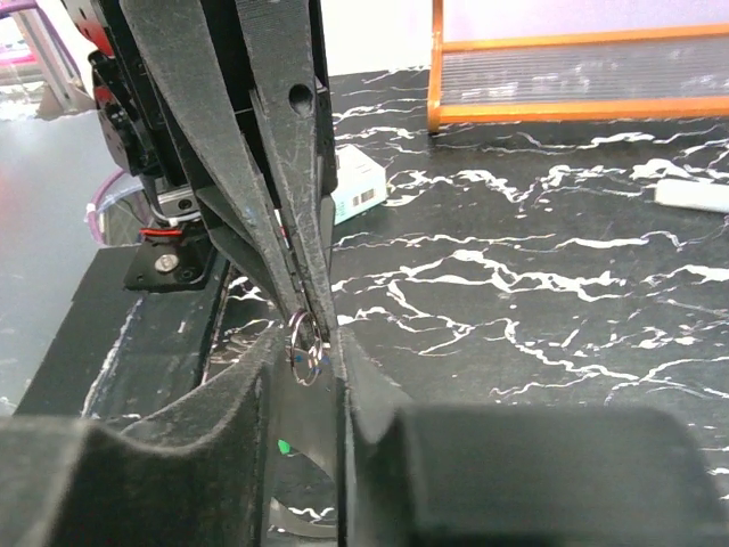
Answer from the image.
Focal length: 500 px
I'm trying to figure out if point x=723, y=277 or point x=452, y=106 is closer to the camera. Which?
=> Point x=723, y=277
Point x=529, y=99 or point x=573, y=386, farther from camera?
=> Point x=529, y=99
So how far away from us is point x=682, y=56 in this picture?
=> 55.6 centimeters
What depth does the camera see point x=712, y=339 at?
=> 31.2 centimeters
